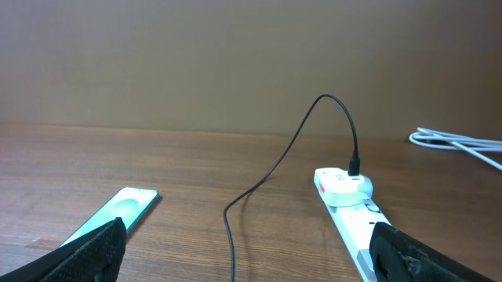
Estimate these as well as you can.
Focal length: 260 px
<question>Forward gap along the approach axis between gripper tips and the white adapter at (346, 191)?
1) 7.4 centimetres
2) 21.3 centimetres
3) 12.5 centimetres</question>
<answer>2) 21.3 centimetres</answer>
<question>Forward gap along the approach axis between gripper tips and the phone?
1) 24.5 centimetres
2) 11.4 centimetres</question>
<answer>1) 24.5 centimetres</answer>
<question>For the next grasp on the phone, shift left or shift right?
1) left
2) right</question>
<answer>1) left</answer>
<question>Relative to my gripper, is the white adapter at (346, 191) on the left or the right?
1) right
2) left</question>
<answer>1) right</answer>
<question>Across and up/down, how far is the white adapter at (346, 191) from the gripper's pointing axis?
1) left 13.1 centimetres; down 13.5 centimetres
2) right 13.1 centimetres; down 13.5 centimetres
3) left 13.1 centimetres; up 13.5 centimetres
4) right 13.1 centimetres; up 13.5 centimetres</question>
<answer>2) right 13.1 centimetres; down 13.5 centimetres</answer>
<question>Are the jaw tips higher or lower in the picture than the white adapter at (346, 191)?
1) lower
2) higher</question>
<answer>1) lower</answer>
